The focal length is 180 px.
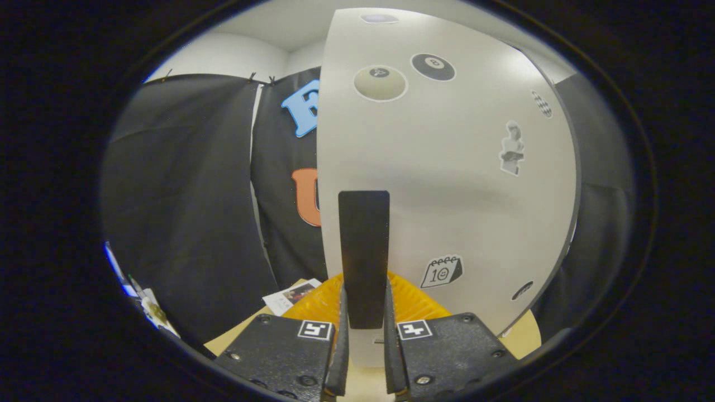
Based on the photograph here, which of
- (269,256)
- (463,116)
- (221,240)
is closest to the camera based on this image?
(463,116)

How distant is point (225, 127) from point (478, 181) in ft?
3.891

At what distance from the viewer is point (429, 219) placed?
0.142 meters

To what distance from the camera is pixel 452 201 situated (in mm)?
139

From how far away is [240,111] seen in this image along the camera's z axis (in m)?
0.783

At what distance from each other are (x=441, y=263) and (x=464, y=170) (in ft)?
0.314

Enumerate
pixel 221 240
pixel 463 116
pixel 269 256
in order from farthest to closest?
pixel 269 256 → pixel 221 240 → pixel 463 116

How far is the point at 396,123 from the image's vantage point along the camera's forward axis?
0.426 feet

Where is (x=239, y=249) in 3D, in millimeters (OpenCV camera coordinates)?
(-722, 276, 876)

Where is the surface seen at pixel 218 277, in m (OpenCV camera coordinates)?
(-0.840, 0.465, 0.740)

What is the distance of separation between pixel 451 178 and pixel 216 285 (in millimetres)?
1229

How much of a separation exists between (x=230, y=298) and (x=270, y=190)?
0.844 meters

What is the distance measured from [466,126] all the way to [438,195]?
2.99 inches

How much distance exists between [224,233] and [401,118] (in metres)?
1.071

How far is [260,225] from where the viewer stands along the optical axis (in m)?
1.027

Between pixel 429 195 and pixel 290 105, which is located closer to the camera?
pixel 429 195

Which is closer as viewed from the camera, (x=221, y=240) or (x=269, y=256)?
(x=221, y=240)

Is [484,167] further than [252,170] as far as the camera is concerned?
No

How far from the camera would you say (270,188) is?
0.960m

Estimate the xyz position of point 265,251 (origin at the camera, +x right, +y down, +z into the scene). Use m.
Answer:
(-0.641, 0.327, 1.058)

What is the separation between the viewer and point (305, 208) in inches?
36.36

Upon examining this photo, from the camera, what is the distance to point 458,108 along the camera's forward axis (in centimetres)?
12.1

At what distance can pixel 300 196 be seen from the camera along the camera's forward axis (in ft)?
3.024
